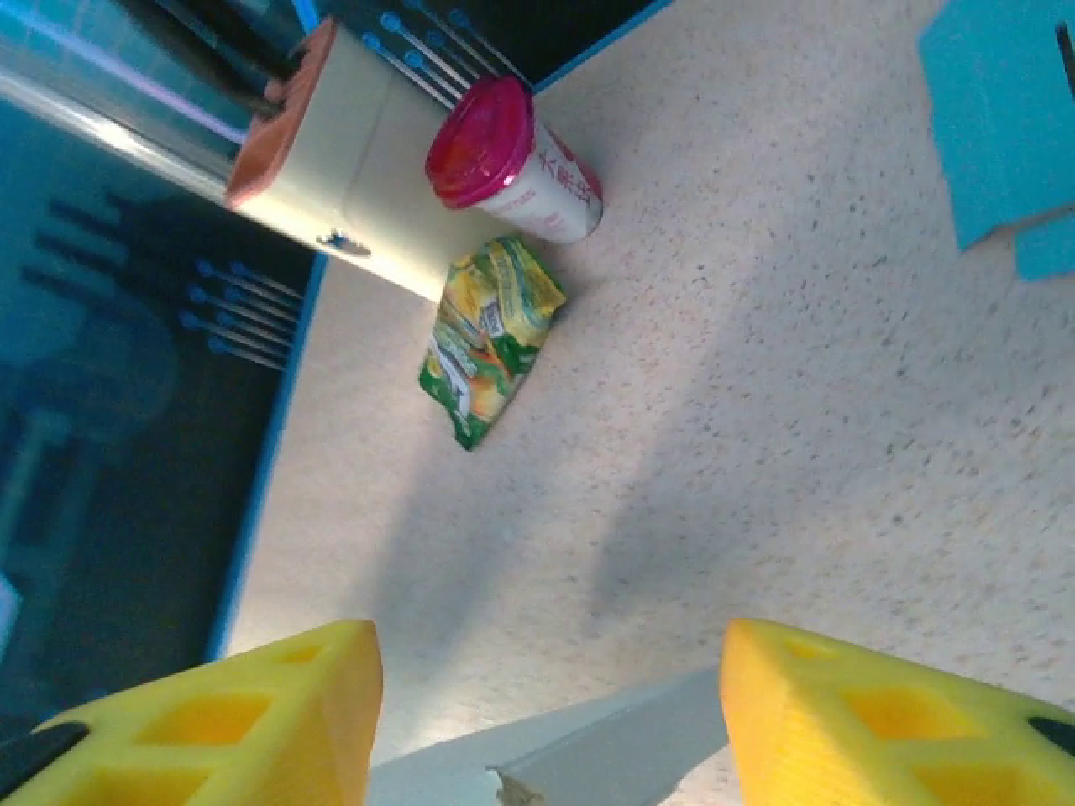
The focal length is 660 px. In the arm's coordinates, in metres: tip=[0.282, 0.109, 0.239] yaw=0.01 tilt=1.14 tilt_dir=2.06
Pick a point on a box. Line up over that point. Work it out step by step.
Box: pixel (588, 756)
Where the gripper would land: (998, 709)
Gap right in the picture ≈ -0.081 m
Gap up in the picture ≈ -0.013 m
Picture right, in the arm's axes = (cos(yaw), sin(yaw)) = (cos(0.01), sin(0.01)) = (1.000, 0.010)
Picture up, in the arm's axes = (-sin(yaw), cos(yaw)) = (-0.010, 1.000)
Move = gap right × picture right + gap up × picture up = -0.081 × (1.000, 0.010) + (-0.013) × (-0.010, 1.000) = (-0.081, -0.014) m
New position = tip + move = (0.282, 0.109) + (-0.081, -0.014) = (0.201, 0.095) m
Length of the move = √((-0.081)² + (-0.014)²) = 0.082 m
Lined up to begin with (within 0.02 m)? 0.082 ≥ 0.02, so no
